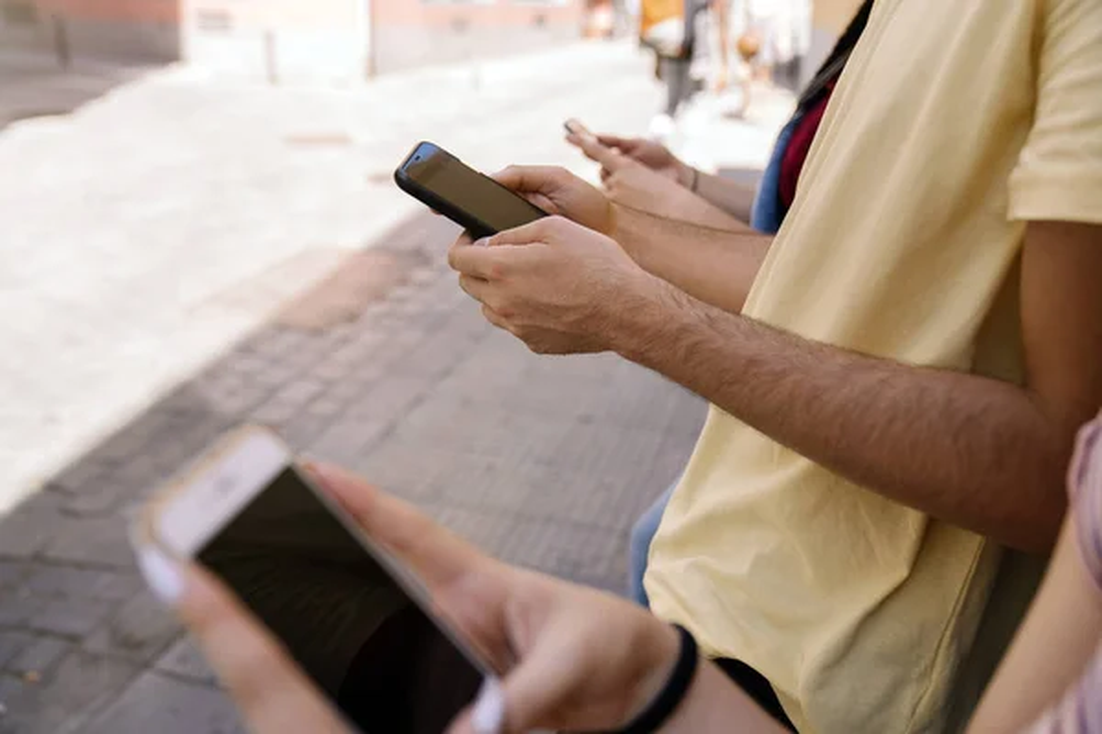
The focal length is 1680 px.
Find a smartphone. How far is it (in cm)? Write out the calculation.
Pixel: (463, 193)
Edges: (403, 164), (529, 222)
Apparent size = √((529 − 403)² + (222 − 164)²) = 139 px
True size ≈ 9.0 cm
Distance = focal length × true size ÷ apparent size = 1680 × 9.0 ÷ 139 = 108.8 cm
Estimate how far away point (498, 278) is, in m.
0.973
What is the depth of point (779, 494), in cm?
93.9
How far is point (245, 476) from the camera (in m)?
0.708
